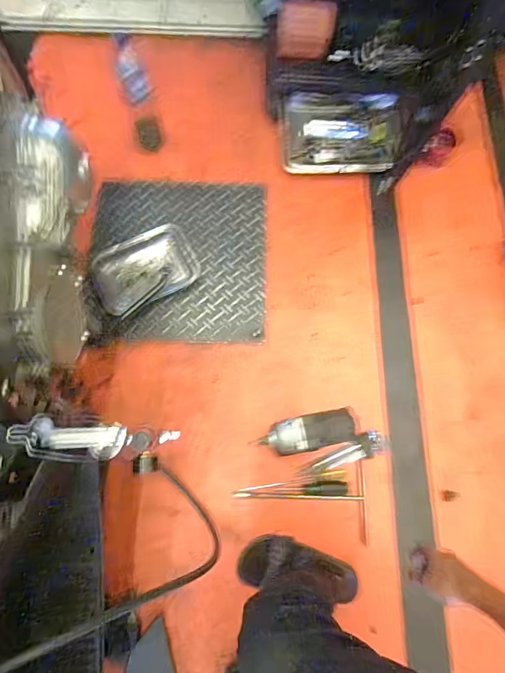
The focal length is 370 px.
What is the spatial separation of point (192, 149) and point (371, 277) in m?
0.686

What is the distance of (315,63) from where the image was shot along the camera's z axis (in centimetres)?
109.6

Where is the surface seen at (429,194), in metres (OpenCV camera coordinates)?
(0.519, -0.418, 1.104)

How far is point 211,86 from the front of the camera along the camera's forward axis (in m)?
1.292

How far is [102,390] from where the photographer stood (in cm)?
91.6

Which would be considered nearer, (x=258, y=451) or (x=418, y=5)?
(x=258, y=451)

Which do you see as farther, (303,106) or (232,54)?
(232,54)

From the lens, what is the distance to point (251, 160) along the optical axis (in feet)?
3.752

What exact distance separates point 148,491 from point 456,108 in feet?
4.318

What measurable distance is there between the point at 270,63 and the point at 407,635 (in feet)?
4.993

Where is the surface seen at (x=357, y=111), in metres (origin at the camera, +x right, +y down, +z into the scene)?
(0.327, -0.701, 1.167)

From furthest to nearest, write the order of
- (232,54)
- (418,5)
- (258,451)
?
(232,54)
(418,5)
(258,451)

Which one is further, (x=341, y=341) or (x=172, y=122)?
(x=172, y=122)

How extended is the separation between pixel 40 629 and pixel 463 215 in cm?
131.7

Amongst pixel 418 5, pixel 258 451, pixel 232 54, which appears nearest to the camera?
pixel 258 451

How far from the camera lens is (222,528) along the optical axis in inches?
33.97

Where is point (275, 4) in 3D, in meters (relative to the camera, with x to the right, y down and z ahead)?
(0.060, -0.870, 0.985)

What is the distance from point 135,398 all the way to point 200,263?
15.62 inches

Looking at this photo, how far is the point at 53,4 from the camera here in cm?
125.7

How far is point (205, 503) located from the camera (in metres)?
0.875

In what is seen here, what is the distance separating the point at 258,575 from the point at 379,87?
1.384 metres

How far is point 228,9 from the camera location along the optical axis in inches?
55.61

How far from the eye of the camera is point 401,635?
0.795m
